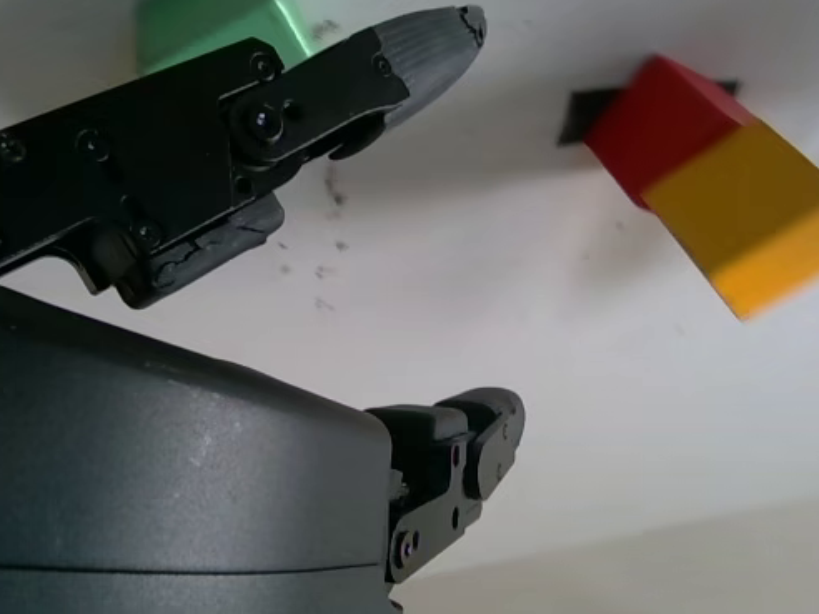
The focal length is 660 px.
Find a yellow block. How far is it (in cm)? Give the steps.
Position in the image: (753, 213)
Edge pixels: (711, 149), (801, 282)
Span in the image = sqrt((801 - 711)^2 + (282 - 149)^2) = 161 px
Physical span ≈ 5.6 cm
Distance from the camera = focal length * physical span / span in the image = 660 * 5.6 / 161 = 23.0 cm
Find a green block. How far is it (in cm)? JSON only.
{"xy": [228, 2], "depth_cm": 19.4}
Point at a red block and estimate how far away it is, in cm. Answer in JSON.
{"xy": [673, 110], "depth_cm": 25.7}
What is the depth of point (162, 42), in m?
0.20
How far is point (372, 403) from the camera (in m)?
0.41
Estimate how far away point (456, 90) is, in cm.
27.2
